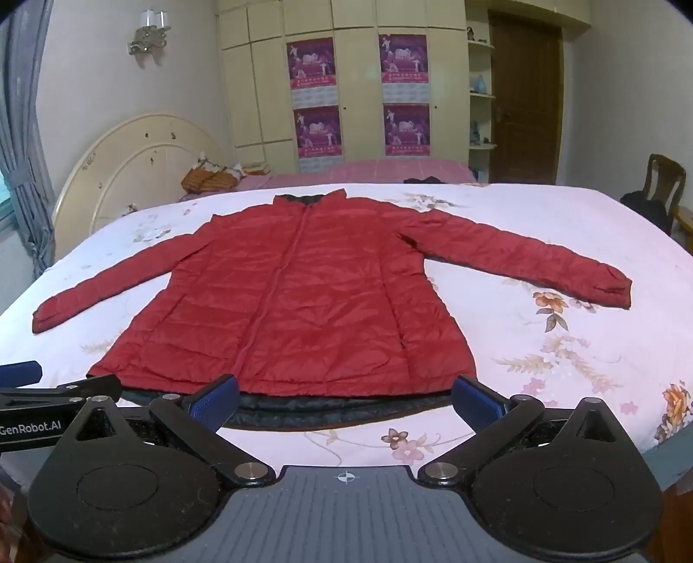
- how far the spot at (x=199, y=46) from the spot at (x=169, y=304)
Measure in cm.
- 246.7cm
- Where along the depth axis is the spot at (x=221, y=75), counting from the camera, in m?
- 2.093m
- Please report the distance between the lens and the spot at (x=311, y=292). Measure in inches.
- 17.4in
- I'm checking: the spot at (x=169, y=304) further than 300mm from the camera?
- yes
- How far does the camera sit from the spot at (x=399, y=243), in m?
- 0.557m
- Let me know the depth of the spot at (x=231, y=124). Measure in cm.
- 243.1cm
